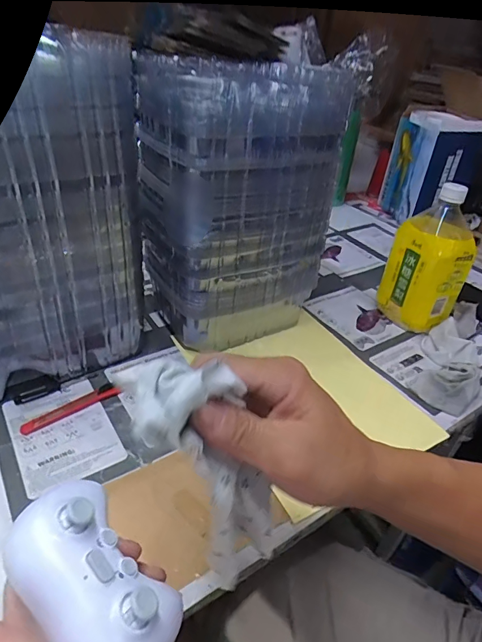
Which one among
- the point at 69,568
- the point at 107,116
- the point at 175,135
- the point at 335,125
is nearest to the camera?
the point at 69,568

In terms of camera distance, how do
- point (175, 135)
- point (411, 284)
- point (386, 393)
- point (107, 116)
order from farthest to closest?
1. point (411, 284)
2. point (386, 393)
3. point (175, 135)
4. point (107, 116)

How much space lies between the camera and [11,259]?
0.363 meters

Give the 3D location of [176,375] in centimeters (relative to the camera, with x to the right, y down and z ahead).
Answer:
(-3.2, 2.7, 20.4)

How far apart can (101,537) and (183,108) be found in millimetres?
342

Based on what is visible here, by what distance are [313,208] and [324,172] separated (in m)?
0.041

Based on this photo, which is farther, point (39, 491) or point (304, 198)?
point (304, 198)

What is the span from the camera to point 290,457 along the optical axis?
0.703 ft

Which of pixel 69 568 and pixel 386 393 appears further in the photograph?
pixel 386 393

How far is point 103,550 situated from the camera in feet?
0.772

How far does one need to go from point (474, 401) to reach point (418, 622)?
0.799ft

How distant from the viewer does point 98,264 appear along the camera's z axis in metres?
0.416

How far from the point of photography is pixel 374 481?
0.781ft

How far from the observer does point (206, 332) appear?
50.8 cm

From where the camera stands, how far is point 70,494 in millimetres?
248

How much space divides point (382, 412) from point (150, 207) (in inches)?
14.30

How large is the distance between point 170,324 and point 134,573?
0.357 meters

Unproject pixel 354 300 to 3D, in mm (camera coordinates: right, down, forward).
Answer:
(184, -33, 669)

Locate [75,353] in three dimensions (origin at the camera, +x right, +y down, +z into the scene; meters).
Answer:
(-0.184, 0.036, 0.461)

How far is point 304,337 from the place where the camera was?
22.68 inches

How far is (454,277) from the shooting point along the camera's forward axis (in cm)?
55.7

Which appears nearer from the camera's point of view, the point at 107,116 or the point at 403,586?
the point at 107,116

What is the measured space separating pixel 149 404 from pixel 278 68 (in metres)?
0.472
